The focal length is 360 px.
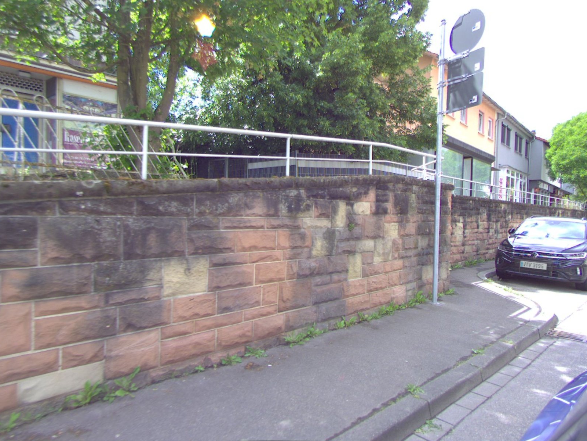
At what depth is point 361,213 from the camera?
15.1 feet

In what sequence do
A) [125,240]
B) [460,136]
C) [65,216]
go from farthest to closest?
[460,136], [125,240], [65,216]

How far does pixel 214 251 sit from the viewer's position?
3.09 m

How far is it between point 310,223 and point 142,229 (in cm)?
186

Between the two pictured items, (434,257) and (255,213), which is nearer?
(255,213)

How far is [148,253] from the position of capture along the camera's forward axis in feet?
8.79

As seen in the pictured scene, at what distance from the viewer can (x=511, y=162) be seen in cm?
2649

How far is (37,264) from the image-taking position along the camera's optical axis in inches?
86.3

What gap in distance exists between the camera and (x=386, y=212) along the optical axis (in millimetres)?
5030

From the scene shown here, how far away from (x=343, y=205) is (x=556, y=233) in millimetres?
7340

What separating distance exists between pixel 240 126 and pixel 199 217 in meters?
0.95

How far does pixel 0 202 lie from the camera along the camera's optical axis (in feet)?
6.78

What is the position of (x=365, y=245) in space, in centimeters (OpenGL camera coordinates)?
(91, -30, -469)

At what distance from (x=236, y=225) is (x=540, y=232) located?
29.2ft

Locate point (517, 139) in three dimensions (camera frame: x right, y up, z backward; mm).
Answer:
(16236, 5692, -27432)

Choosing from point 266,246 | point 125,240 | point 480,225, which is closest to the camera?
point 125,240

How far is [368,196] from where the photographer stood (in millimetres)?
4683

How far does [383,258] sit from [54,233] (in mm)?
3932

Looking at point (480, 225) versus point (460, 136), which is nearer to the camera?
point (480, 225)

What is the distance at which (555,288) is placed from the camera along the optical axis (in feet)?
26.4

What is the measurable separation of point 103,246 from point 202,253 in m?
0.81

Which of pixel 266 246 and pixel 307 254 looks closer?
pixel 266 246

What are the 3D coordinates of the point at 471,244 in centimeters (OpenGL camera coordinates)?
(498, -64, -1052)
